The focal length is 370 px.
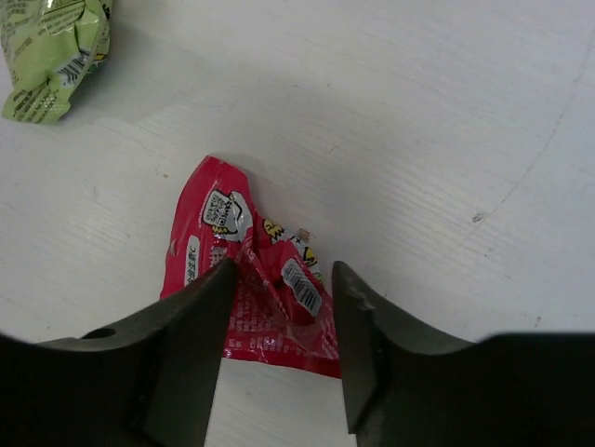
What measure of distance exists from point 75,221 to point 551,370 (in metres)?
0.195

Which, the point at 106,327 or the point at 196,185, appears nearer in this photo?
the point at 106,327

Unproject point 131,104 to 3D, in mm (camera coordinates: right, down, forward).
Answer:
(-76, -57, 165)

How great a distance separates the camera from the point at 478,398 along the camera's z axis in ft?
0.125

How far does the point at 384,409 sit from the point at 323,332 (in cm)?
8.0

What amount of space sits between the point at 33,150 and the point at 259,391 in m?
0.160

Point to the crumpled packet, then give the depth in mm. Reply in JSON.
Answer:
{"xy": [256, 299], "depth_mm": 145}

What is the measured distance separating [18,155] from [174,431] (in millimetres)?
167

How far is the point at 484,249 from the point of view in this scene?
0.495 feet

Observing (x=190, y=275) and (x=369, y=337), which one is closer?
(x=369, y=337)

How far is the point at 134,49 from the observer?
0.162 meters

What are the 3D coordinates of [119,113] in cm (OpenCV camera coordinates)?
(-8.2, -5.3, 16.7)

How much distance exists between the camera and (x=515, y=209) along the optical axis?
0.485 feet

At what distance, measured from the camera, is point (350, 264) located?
6.28 inches

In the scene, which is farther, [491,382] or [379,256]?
[379,256]

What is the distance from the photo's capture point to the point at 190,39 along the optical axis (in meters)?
0.159

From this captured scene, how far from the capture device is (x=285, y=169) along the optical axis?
0.159 meters

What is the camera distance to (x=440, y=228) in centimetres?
15.3

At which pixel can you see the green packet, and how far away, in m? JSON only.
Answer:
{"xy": [51, 56], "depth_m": 0.138}
